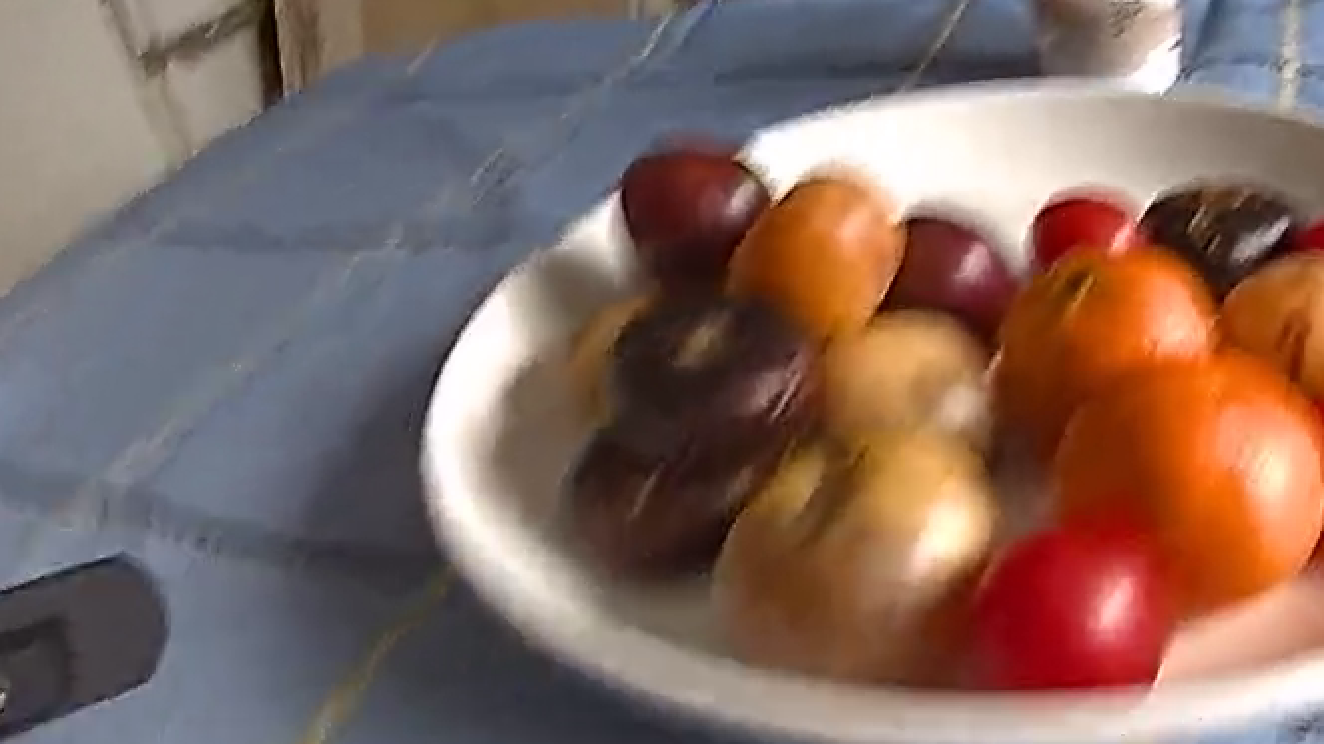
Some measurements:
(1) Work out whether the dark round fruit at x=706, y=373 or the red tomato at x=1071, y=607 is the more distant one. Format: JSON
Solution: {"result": "dark round fruit"}
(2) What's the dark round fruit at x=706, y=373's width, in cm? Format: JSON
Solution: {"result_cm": 4.0}
